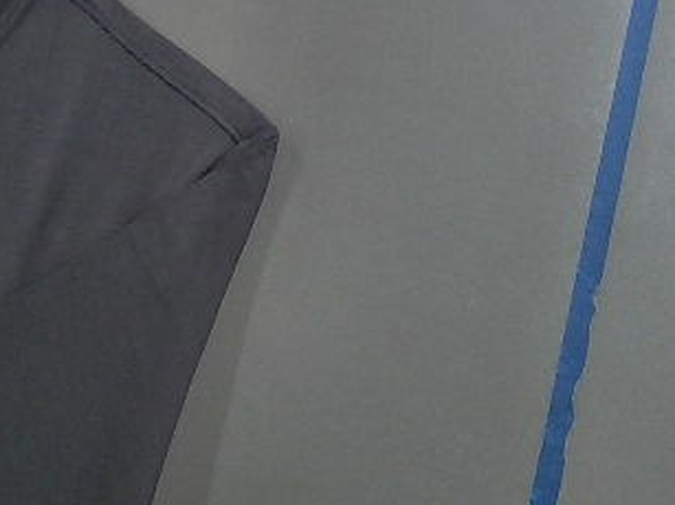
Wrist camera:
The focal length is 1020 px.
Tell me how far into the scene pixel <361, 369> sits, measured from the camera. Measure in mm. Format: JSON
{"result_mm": 400}
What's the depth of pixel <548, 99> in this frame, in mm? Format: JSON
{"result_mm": 416}
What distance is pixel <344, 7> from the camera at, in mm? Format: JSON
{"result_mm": 440}
